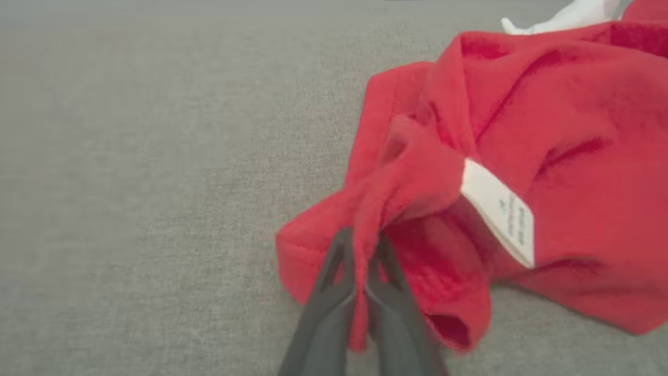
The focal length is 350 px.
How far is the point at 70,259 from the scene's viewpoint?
0.147 metres

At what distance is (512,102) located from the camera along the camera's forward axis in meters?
0.143

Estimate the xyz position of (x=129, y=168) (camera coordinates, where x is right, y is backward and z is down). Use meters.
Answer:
(-0.098, -0.178, -0.009)

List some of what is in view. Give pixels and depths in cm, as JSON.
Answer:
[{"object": "white label", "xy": [499, 211], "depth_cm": 9.9}]

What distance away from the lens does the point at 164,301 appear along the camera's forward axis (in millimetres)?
134

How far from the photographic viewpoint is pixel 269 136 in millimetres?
189

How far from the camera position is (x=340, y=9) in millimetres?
305

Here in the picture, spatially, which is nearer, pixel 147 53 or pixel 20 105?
pixel 20 105

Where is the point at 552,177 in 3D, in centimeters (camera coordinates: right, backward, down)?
(8.9, -13.6, -0.5)

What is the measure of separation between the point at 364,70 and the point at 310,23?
0.085 m

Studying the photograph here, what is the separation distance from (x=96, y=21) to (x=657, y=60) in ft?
1.249

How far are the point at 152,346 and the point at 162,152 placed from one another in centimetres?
9.8

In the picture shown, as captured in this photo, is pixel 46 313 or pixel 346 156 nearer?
pixel 46 313

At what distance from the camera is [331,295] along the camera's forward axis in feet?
0.252

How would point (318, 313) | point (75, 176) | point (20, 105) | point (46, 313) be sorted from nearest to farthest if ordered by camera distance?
point (318, 313) → point (46, 313) → point (75, 176) → point (20, 105)

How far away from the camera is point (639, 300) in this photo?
11.1 cm

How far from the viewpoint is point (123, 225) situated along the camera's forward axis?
15.6 centimetres
